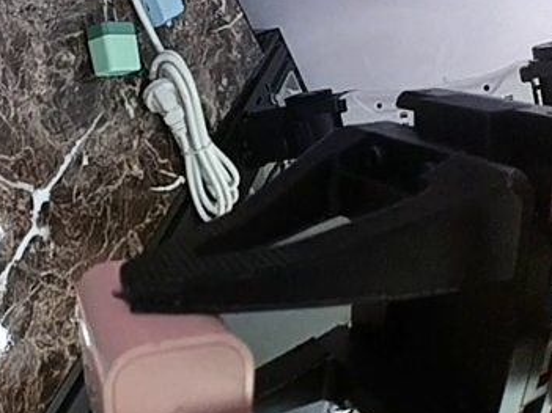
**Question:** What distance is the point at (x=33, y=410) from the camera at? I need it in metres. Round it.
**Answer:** 0.35 metres from the camera.

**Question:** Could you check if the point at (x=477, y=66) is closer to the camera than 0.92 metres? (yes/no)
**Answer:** Yes

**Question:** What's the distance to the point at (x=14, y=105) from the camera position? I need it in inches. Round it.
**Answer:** Somewhere near 14 inches.

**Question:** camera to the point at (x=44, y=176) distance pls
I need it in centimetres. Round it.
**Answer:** The camera is 38 centimetres from the point at (x=44, y=176).

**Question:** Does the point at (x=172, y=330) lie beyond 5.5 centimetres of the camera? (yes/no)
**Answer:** Yes

